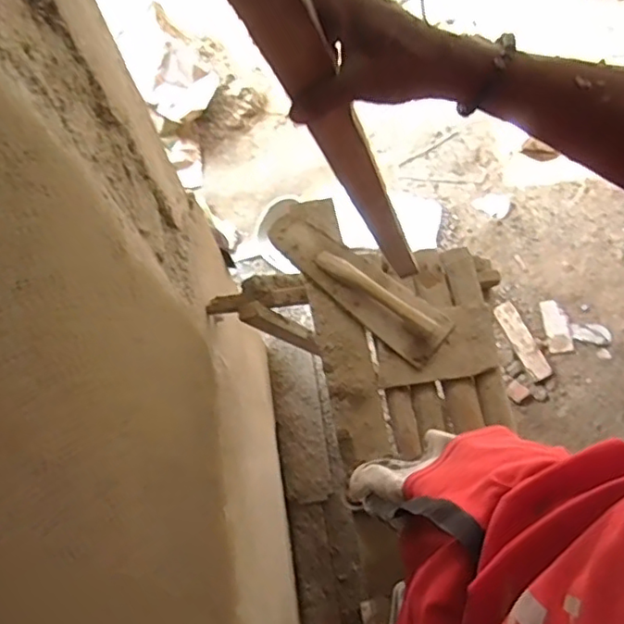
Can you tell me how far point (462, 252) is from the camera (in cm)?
144.3

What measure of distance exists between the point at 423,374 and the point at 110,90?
88.5 cm

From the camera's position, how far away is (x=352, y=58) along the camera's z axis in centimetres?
39.5

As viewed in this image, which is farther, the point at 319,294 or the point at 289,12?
the point at 319,294

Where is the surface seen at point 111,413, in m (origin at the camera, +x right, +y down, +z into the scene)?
(-0.233, 0.118, 0.686)

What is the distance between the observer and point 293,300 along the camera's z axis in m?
1.520

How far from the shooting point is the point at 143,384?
82.3 centimetres

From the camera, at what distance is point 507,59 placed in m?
0.374

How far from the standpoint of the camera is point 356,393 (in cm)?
137.7

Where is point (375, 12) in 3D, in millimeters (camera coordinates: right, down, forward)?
(41, -194, 383)

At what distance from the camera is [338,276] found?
140.4 centimetres

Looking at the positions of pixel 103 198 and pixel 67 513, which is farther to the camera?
pixel 103 198

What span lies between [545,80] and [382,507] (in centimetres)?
50.8

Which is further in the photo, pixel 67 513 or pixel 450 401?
pixel 450 401

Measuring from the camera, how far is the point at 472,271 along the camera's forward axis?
143.5 centimetres

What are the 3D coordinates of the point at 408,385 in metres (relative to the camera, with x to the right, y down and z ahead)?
(0.228, 0.173, 1.390)

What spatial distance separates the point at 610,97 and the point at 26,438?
500 mm

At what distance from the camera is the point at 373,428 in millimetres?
1372

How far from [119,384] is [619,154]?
0.586m

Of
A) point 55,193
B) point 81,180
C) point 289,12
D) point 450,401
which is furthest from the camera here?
point 450,401

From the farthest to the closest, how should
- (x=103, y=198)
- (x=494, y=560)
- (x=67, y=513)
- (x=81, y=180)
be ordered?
(x=103, y=198), (x=81, y=180), (x=67, y=513), (x=494, y=560)

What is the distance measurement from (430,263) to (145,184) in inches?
28.48

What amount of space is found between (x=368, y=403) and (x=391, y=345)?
5.72 inches
